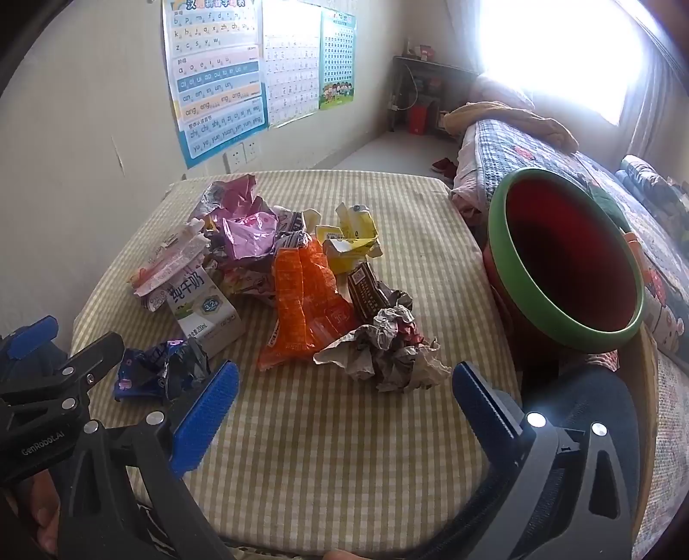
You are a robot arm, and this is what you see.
Distance from camera: which is greater, pixel [308, 158] or pixel [354, 166]?
pixel [354, 166]
what is distance between pixel [570, 284] and pixel [180, 184]
Use cm.
78.4
Please tell me the depth of pixel [180, 184] as seen from the camera. Use cm.
46.0
Need the closer of pixel [160, 137] and pixel [570, 284] to the camera.
pixel [570, 284]
